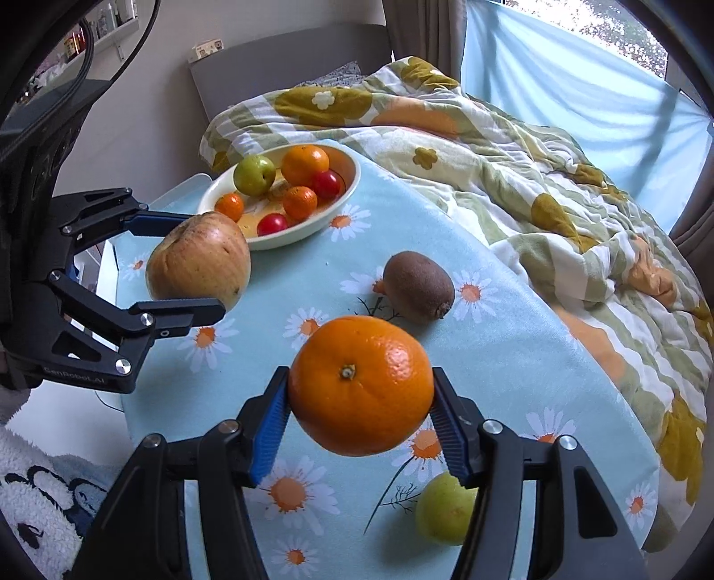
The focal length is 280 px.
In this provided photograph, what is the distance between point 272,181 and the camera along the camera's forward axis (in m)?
0.307

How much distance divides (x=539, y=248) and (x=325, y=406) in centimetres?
44.0

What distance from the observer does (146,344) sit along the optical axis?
0.097 meters

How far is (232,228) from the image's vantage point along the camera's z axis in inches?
5.78

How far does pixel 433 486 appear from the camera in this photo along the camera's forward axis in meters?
0.127

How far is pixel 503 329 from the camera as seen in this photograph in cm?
20.6

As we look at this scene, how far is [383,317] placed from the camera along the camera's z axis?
221 millimetres

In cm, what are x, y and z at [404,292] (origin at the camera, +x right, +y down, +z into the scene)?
(3.5, -0.8, 20.1)

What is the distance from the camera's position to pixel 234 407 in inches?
7.44

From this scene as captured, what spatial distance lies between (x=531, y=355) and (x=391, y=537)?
17.6 centimetres

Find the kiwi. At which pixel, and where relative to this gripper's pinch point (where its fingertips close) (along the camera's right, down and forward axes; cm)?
(418, 286), offset (4.3, -5.0, 6.6)

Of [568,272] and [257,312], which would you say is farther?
[568,272]

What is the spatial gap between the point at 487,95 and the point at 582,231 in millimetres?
1084

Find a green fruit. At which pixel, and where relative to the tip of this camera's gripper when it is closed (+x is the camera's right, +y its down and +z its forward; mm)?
[444, 509], offset (44, 71, -20)

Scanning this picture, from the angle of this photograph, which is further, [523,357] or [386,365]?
[523,357]

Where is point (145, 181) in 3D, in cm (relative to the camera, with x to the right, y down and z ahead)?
(-98.1, -56.6, 88.3)

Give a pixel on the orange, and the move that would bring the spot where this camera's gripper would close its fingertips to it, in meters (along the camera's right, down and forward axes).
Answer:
(360, 386), offset (0.000, -0.008, -0.036)

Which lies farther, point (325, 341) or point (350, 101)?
point (350, 101)

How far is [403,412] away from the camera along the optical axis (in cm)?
9.3

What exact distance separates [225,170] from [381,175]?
0.779 m
